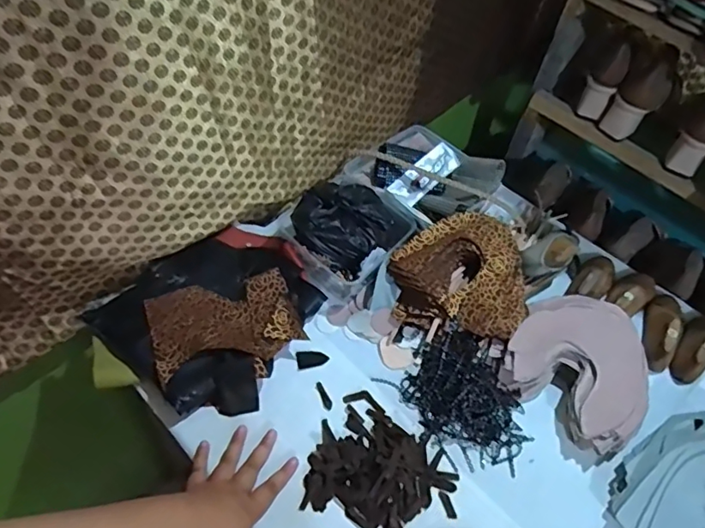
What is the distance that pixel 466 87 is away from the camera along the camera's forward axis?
1.185m

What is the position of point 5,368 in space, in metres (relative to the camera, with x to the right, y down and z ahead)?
(-0.473, 0.142, 0.716)

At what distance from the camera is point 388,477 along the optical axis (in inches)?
23.58

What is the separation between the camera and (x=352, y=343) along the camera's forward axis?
0.738 metres

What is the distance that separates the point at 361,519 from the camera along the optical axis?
1.945 ft

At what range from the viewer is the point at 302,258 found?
784 mm

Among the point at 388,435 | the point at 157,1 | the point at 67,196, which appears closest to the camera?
the point at 157,1

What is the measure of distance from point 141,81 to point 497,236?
19.96 inches

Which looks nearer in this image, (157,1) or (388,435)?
(157,1)

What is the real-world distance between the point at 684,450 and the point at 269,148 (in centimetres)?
66.8

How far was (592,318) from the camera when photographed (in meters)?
0.717

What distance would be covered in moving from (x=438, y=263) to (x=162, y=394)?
0.401m

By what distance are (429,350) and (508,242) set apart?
19.8 centimetres

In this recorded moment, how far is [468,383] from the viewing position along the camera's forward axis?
0.671 metres

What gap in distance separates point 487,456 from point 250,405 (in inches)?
11.97

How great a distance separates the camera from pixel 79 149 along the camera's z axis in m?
0.562

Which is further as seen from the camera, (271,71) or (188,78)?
(271,71)

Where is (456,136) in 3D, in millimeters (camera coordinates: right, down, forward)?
(264, -323, 1331)

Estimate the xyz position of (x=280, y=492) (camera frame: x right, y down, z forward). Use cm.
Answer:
(-8.2, 26.1, 59.9)

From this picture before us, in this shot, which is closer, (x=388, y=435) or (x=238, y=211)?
(x=388, y=435)

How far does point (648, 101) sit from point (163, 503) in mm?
889

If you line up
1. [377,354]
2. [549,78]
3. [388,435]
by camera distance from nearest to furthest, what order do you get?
[388,435], [377,354], [549,78]

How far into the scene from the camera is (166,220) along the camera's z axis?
715 millimetres
